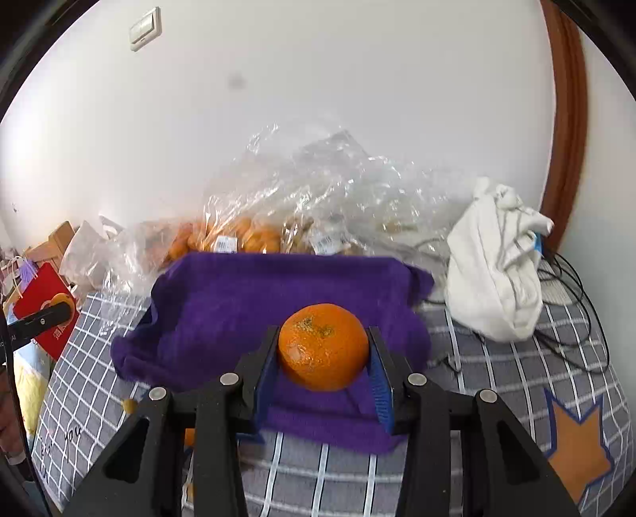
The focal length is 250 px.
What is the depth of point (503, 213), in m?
0.236
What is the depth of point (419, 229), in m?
0.358
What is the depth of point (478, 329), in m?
0.216
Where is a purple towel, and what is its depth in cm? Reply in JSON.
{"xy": [213, 309], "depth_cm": 31.2}
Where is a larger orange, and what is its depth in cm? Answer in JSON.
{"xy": [323, 343], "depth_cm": 9.8}
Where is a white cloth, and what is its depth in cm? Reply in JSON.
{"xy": [493, 288], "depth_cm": 20.4}
